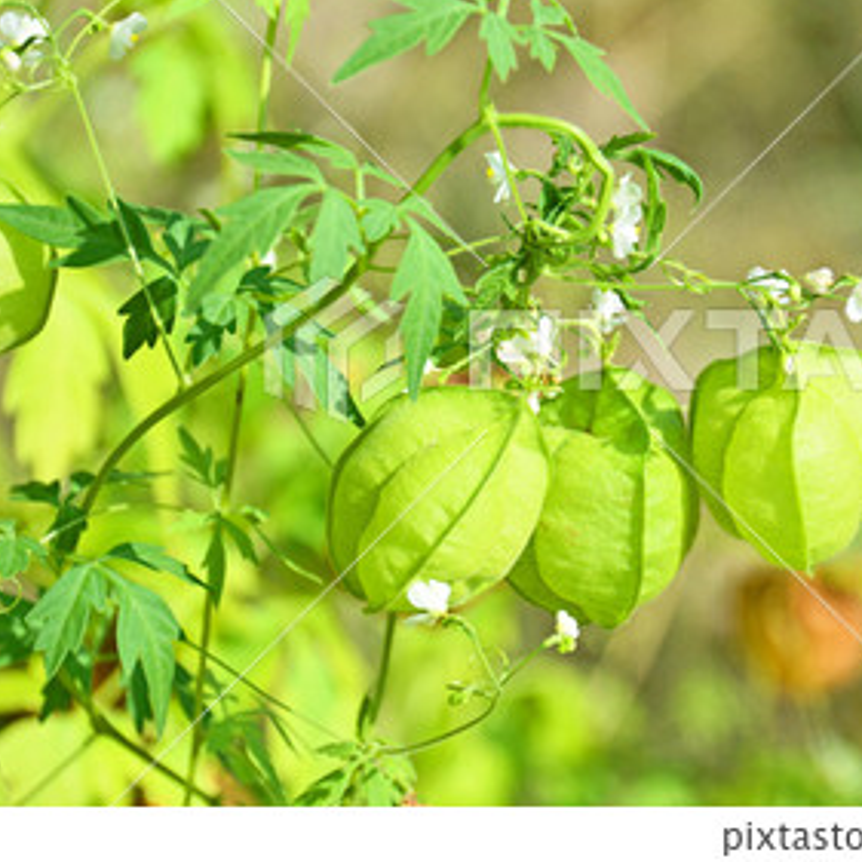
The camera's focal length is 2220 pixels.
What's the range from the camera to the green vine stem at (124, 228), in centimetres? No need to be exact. 27 cm
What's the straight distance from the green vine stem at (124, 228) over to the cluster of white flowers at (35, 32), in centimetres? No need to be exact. 4 cm
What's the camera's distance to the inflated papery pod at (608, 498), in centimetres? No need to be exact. 29 cm
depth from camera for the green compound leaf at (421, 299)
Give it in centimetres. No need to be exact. 26 cm
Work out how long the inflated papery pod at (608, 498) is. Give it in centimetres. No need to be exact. 3 cm
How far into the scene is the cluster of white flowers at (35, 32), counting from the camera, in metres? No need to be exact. 0.29 m
